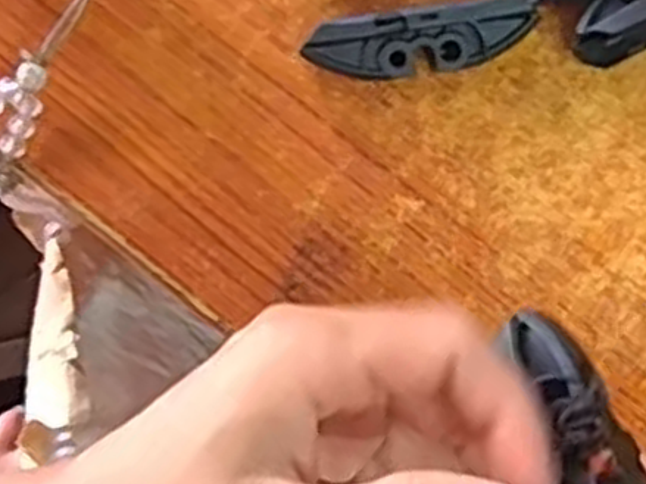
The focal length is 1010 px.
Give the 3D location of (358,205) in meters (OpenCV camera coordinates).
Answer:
(0.011, -0.012, 0.315)

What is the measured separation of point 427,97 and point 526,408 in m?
0.13

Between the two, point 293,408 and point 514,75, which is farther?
point 514,75

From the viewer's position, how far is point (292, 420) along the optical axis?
8.69 inches

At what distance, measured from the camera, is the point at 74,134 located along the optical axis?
0.32m

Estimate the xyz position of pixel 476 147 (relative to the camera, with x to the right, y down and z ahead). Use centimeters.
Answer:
(4.8, -3.0, 31.7)

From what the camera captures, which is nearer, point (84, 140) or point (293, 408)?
point (293, 408)

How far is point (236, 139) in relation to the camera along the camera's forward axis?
31.7cm

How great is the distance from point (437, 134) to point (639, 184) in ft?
0.21

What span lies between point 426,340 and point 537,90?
0.421ft

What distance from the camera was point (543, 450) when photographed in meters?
0.22

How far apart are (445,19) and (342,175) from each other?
0.06 m

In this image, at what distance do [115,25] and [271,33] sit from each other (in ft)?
0.17

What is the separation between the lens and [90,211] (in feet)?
1.04

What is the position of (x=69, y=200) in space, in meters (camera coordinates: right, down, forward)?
(-0.079, -0.013, 0.317)

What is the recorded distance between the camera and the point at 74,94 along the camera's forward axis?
1.053 feet

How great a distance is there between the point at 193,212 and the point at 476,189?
0.09m

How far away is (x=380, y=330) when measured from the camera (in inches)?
8.78

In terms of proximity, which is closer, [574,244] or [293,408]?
[293,408]

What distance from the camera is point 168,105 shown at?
1.051 feet

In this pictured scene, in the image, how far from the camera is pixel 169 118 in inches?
12.56
